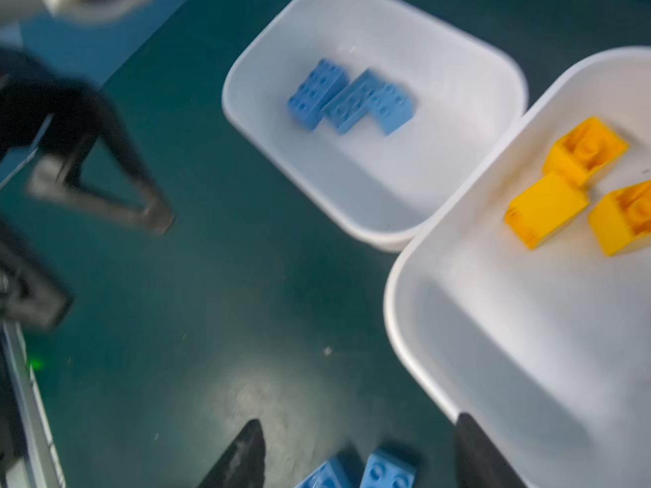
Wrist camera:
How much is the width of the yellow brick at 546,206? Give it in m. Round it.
0.03 m
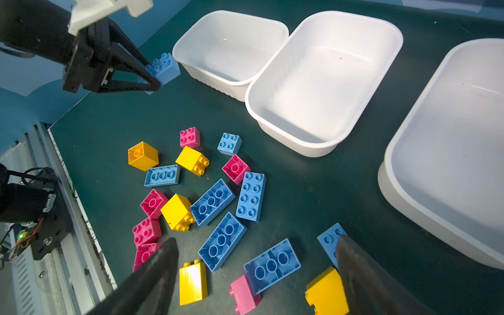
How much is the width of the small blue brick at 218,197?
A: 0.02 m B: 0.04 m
B
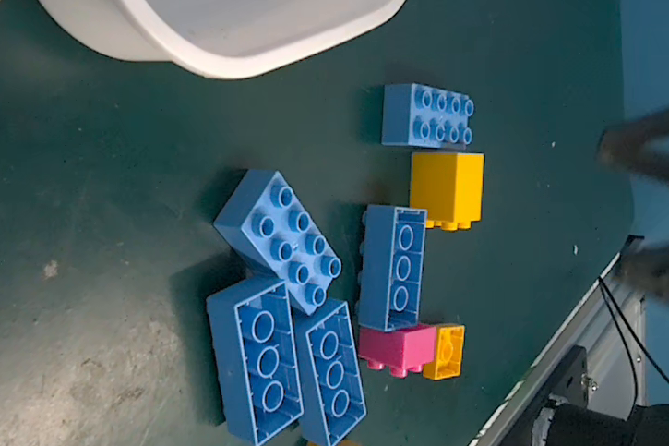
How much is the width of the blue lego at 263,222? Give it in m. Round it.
0.03 m
